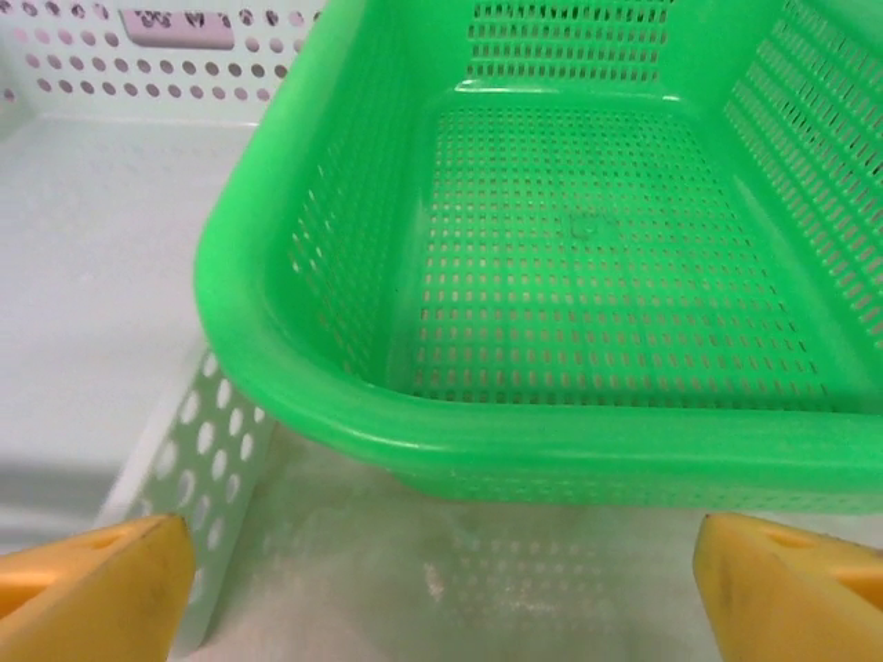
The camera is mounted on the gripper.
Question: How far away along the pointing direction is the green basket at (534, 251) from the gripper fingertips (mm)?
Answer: 195 millimetres

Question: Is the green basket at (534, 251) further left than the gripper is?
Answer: no

